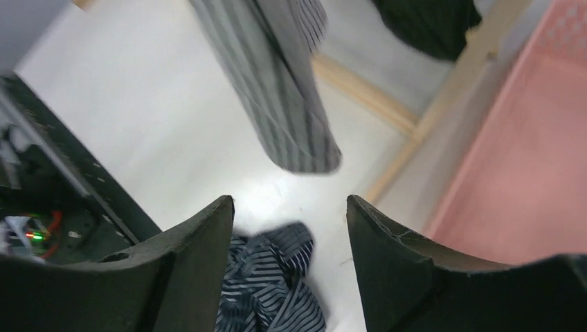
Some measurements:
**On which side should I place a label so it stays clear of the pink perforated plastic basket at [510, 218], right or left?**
Left.

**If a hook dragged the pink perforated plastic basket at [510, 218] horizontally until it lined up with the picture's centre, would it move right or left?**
Left.

